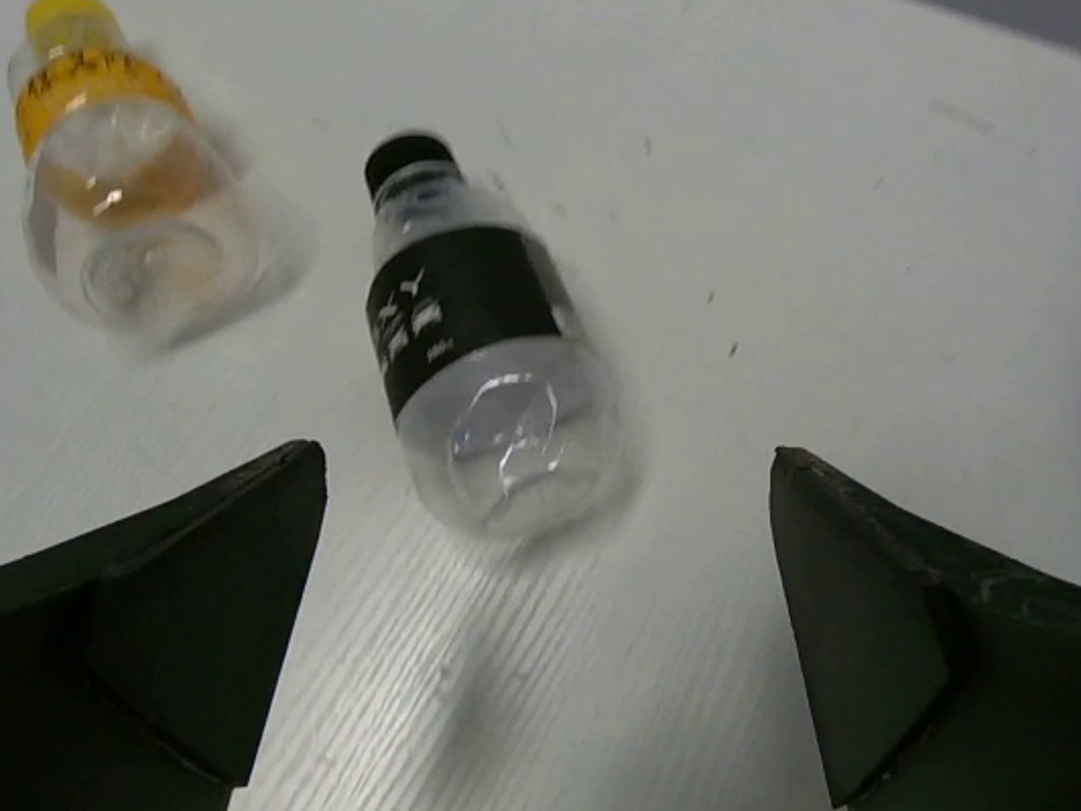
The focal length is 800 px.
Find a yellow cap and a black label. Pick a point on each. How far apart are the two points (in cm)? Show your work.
Yellow cap: pixel (66, 11), depth ≈ 29.0 cm
Black label: pixel (470, 299), depth ≈ 21.5 cm
Gap across the image ≈ 19.5 cm
Depth gap = 29.0 - 21.5 = 7.5 cm
Total distance = √(gap across the image² + depth gap²) = √(19.5² + 7.5²) = 20.9 cm
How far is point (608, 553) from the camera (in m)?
0.25
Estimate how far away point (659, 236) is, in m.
0.30
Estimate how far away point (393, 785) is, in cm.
22.3
